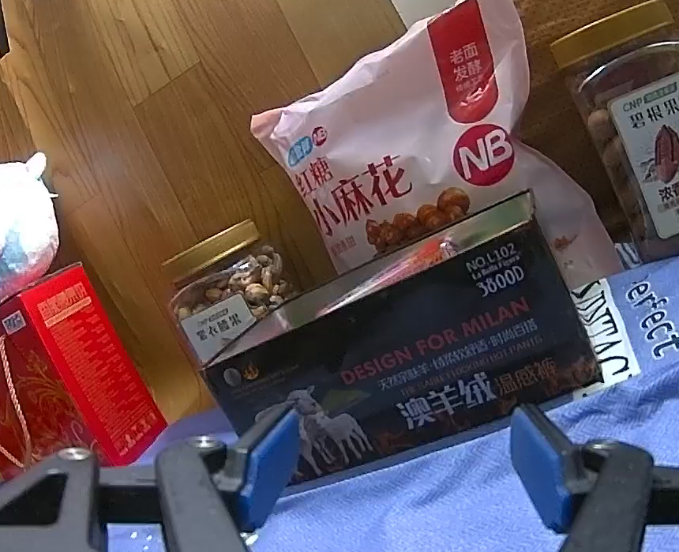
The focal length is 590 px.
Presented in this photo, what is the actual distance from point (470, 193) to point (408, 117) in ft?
0.250

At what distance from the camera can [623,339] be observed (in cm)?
28.3

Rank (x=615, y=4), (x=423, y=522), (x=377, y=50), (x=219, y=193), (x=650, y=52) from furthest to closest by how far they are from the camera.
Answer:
(x=219, y=193) → (x=377, y=50) → (x=615, y=4) → (x=650, y=52) → (x=423, y=522)

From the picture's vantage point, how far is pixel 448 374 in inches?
11.18

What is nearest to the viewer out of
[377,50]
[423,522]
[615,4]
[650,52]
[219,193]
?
[423,522]

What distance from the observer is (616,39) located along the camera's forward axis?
319 millimetres

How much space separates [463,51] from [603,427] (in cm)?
29.2

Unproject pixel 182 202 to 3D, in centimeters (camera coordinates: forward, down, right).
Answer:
(55.7, -7.1, -15.3)

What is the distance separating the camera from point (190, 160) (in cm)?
54.0

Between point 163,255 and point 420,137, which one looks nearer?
point 420,137

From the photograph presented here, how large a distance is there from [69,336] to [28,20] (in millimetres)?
346

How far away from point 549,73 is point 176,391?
48.0cm

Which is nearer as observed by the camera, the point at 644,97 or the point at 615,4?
the point at 644,97

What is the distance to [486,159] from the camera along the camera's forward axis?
1.252 ft

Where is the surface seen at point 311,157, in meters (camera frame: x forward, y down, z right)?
(0.450, -0.091, -0.023)

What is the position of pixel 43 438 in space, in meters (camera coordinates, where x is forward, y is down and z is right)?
(0.525, 0.161, -0.302)

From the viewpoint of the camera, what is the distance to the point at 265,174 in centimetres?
52.7

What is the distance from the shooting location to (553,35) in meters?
0.409

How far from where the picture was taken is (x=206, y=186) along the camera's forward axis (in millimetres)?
544

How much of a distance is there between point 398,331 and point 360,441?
0.067m

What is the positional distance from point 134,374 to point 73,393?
92mm

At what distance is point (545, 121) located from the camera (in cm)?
40.7

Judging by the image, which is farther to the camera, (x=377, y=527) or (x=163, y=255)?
(x=163, y=255)
